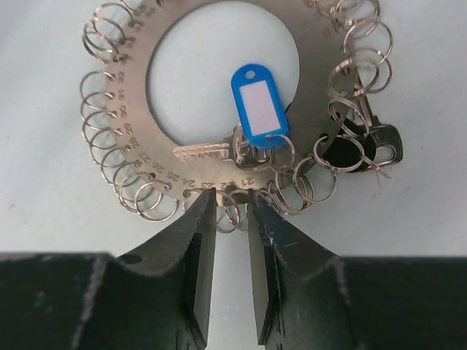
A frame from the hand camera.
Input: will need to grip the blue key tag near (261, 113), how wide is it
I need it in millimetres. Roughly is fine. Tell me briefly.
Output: Something like 23 millimetres.
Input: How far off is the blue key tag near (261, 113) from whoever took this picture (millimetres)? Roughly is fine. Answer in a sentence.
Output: The camera is 173 millimetres from the blue key tag near (261, 113).
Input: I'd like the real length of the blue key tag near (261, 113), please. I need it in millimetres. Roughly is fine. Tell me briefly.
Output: 47 millimetres, roughly.
